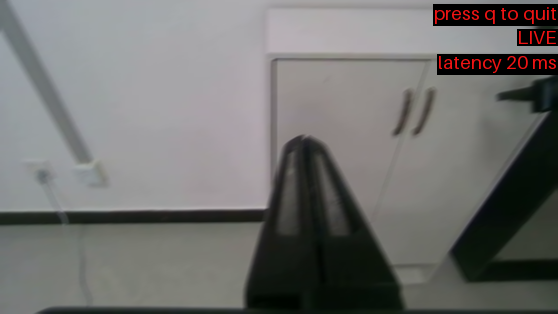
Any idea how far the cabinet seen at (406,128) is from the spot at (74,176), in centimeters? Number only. 98.3
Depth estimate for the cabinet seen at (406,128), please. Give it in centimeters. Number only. 53.1
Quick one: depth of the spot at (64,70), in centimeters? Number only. 71.5
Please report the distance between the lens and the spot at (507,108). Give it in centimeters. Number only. 51.3
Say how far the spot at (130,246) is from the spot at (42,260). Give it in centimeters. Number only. 28.6
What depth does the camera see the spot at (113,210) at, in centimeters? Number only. 104.3
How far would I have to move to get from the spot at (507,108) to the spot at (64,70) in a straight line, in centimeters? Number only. 96.5
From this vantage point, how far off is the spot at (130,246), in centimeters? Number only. 102.3
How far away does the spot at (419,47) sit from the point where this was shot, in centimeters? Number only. 46.4
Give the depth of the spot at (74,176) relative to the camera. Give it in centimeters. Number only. 93.4
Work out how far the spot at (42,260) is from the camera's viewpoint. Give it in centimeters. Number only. 98.4
